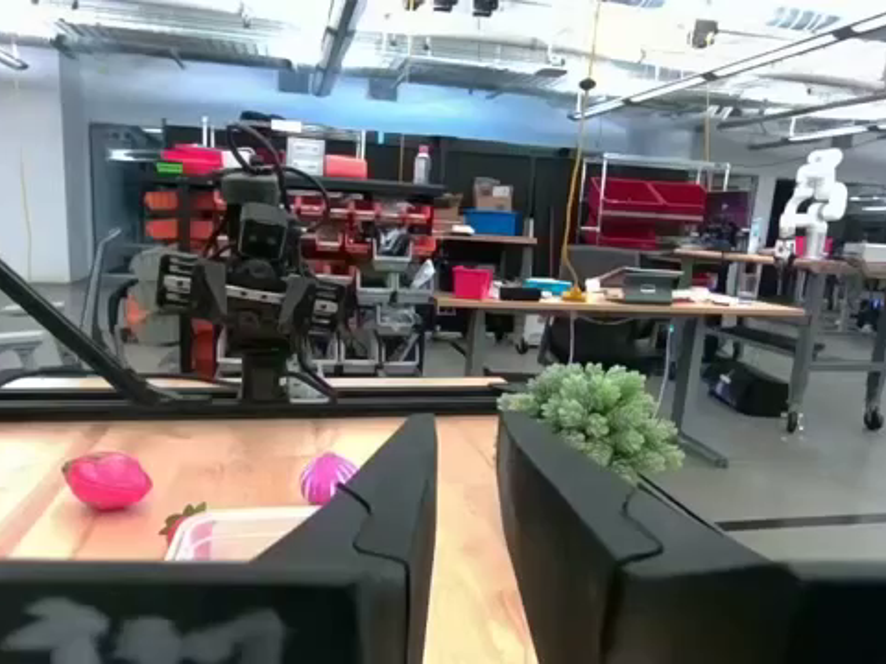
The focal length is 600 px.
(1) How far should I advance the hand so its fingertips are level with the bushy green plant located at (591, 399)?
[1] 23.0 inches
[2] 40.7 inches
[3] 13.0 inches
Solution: [3]
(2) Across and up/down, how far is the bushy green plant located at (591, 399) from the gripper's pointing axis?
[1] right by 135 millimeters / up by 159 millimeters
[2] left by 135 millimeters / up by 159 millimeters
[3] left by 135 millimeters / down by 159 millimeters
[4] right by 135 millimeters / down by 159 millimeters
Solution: [4]
